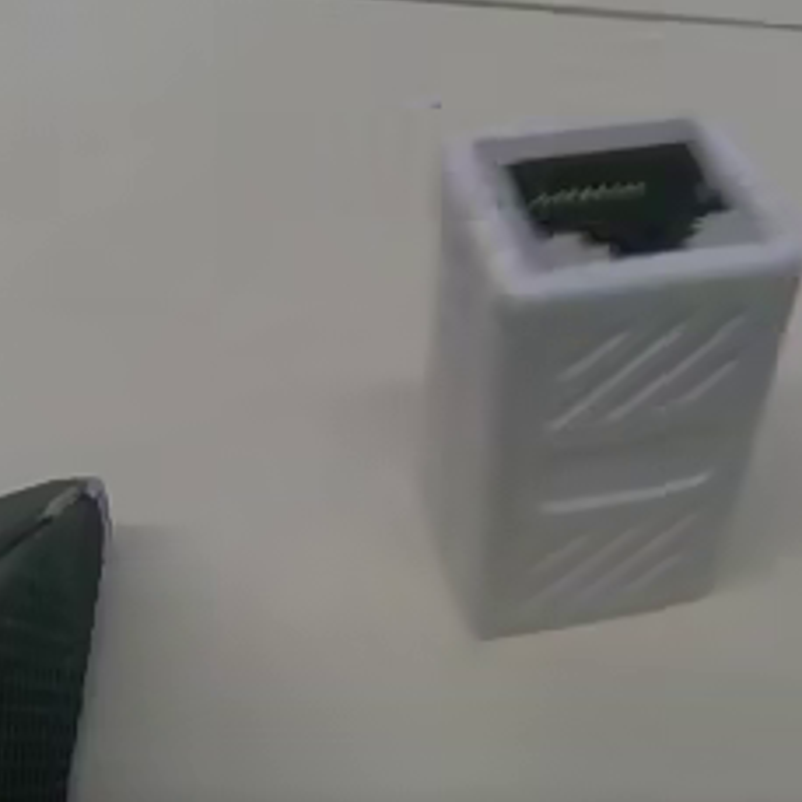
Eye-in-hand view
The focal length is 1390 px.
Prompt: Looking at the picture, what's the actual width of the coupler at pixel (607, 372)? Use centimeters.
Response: 2.2

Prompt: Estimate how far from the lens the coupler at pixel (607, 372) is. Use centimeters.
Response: 8.3

